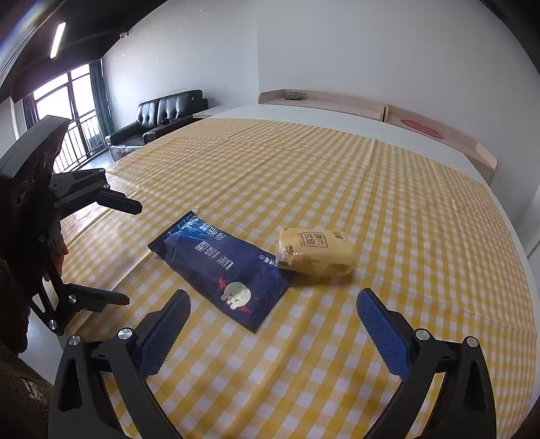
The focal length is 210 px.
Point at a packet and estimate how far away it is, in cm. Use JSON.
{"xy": [315, 251], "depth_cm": 18.3}
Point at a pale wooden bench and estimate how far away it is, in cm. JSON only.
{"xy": [337, 101], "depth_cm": 126.2}
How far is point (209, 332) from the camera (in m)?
0.162
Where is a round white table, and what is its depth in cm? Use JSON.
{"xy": [303, 111], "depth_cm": 84.1}
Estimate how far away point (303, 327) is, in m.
0.165
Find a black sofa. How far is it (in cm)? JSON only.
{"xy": [158, 118], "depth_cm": 223.6}
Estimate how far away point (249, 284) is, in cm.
19.2
